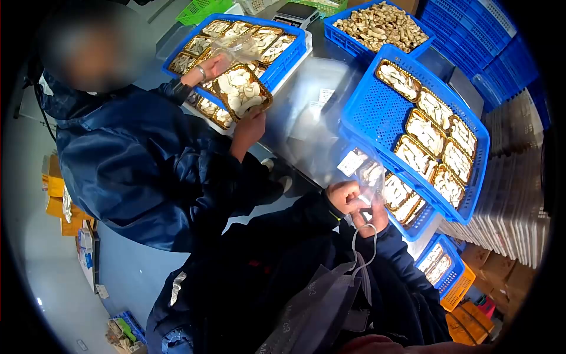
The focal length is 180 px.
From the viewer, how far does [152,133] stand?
26.2 cm

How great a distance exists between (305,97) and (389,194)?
0.48 m

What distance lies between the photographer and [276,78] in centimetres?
58.6

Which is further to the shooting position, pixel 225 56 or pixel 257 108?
pixel 225 56

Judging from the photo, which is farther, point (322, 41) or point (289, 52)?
point (322, 41)

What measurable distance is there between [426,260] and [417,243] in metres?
0.28

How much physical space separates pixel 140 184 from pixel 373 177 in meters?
0.64

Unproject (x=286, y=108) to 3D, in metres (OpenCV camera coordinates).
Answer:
(0.033, -0.250, 0.699)

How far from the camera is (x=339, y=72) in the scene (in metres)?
0.65

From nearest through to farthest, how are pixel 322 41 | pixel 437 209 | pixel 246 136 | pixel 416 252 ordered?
pixel 246 136 → pixel 437 209 → pixel 416 252 → pixel 322 41

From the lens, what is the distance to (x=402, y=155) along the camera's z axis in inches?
18.79

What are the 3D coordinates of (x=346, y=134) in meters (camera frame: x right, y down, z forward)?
(0.209, -0.113, 0.525)

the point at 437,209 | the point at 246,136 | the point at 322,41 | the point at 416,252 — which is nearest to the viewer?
the point at 246,136

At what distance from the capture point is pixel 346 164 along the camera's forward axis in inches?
16.35

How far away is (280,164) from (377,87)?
1073 millimetres

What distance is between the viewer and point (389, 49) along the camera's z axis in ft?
1.45

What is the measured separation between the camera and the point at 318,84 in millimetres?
648

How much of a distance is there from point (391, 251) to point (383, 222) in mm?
71

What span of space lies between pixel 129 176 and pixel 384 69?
2.620 feet

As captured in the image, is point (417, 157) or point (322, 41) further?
point (322, 41)

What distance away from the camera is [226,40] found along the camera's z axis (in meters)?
0.60

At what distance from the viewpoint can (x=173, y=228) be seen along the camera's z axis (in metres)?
0.29

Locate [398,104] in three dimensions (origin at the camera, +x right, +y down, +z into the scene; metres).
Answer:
(0.430, -0.238, 0.516)
